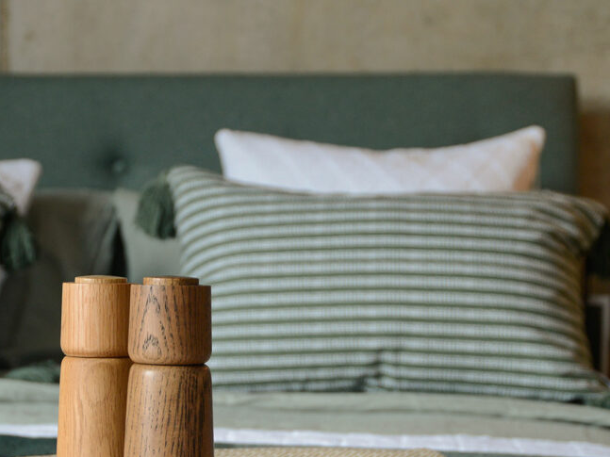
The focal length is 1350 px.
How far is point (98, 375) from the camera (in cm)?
84.7
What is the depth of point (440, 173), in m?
1.980
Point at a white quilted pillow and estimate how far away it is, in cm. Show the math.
Pixel: (383, 164)
Endpoints: (222, 162), (536, 167)
Size in the image = √((536 − 222)² + (167 − 162)²) = 314 px
Actual size ≈ 46.9 cm
Distance = focal length × actual size / size in the image = 1350 × 46.9 / 314 = 201.6 cm
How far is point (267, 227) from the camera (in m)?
1.702
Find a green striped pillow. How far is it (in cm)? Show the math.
Pixel: (391, 290)
Endpoints: (184, 266), (581, 307)
Size in the image = √((581 − 184)² + (307 − 266)²) = 399 px
Actual size ≈ 49.0 cm
Distance = focal length × actual size / size in the image = 1350 × 49.0 / 399 = 165.8 cm
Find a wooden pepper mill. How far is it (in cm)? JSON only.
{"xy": [168, 423], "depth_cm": 80.0}
